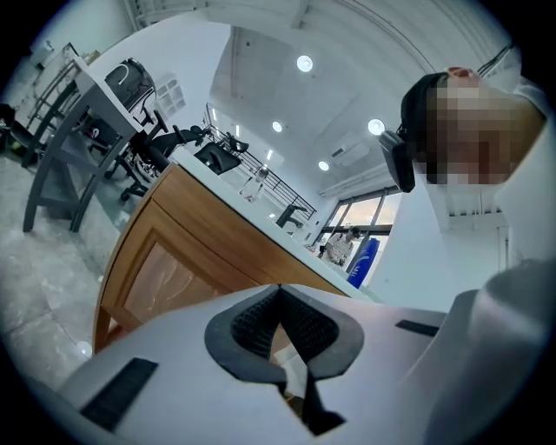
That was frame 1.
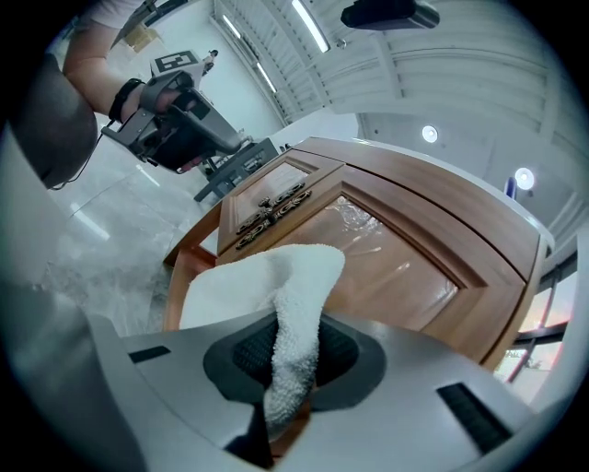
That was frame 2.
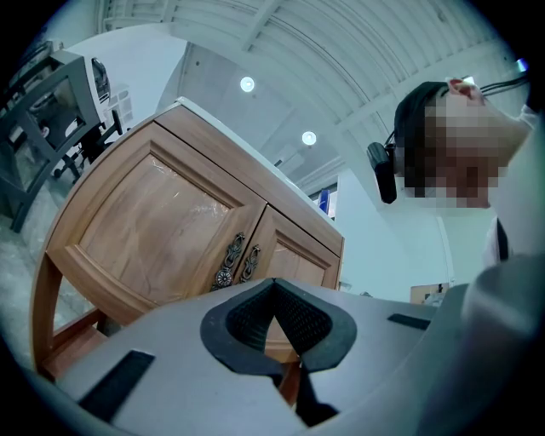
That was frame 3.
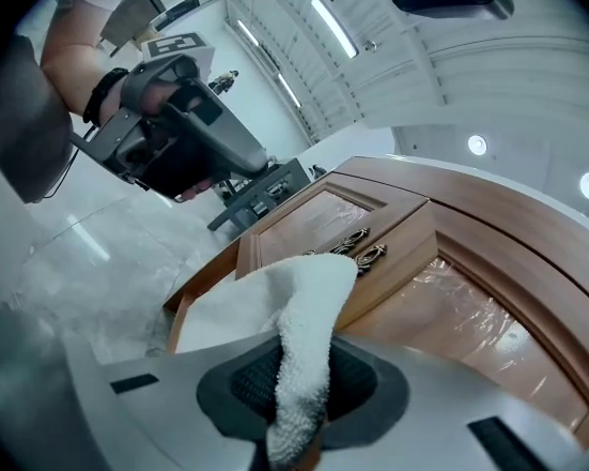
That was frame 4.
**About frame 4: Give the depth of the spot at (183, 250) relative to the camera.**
0.76 m.

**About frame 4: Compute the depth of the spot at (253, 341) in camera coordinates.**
0.08 m from the camera.

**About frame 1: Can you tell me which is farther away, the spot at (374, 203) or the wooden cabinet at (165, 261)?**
That's the spot at (374, 203).

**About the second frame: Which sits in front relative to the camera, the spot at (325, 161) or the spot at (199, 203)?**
The spot at (325, 161) is the nearer one.

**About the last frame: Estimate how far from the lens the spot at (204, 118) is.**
Around 0.10 m.

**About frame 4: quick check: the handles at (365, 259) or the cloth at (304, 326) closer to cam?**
The cloth is nearer the lens.

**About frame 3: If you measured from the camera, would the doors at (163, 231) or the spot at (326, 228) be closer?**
The doors at (163, 231) is nearer.

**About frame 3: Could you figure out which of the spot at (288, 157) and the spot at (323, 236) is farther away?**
The spot at (288, 157), I'd say.

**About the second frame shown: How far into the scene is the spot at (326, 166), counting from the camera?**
0.24 m from the camera.

